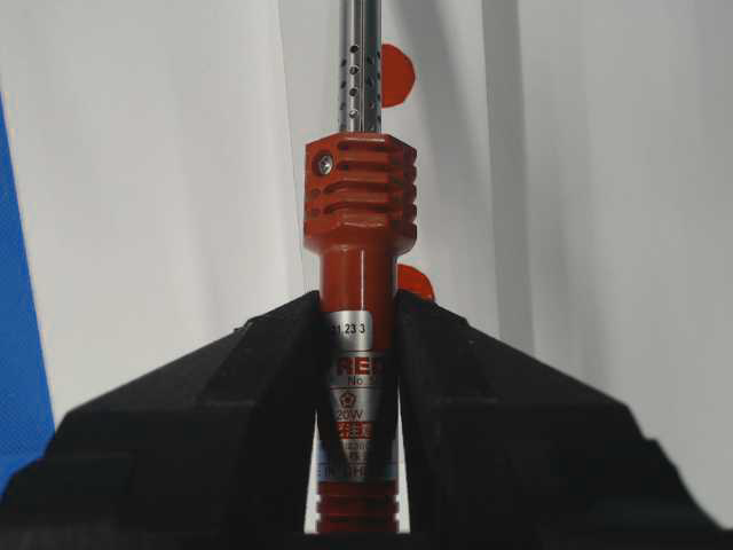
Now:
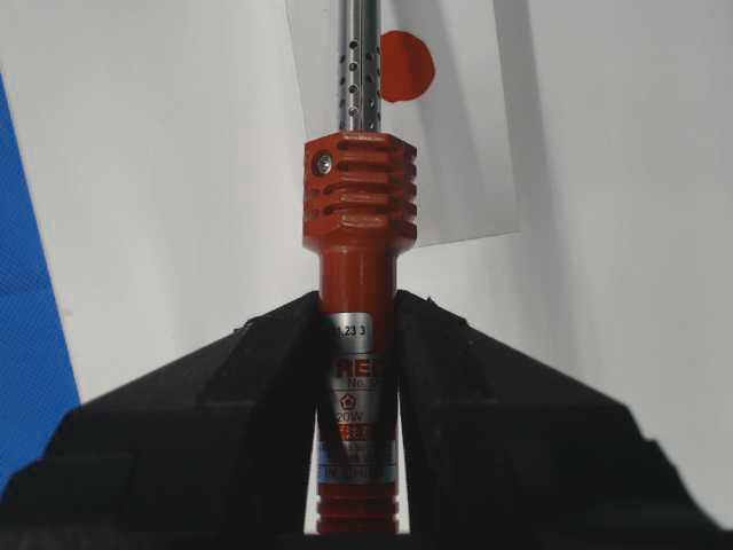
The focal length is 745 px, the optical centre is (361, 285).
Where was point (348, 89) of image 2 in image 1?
moved
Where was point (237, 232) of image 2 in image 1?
hidden
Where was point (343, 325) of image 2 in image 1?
moved
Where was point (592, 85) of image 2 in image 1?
[587, 307]
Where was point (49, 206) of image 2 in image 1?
[63, 376]
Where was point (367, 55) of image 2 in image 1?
moved
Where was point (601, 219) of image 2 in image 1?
hidden
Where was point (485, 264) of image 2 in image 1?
hidden
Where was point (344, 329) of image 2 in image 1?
moved
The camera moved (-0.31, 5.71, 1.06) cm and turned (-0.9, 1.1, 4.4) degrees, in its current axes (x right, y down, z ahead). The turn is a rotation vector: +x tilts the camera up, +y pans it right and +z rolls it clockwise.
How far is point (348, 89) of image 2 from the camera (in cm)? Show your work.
Match in image 1: it moved, so can't triangulate
Estimated depth ≈ 15.6 cm
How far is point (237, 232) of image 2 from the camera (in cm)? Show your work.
Match in image 1: hidden, so can't triangulate
Estimated depth ≈ 22.8 cm
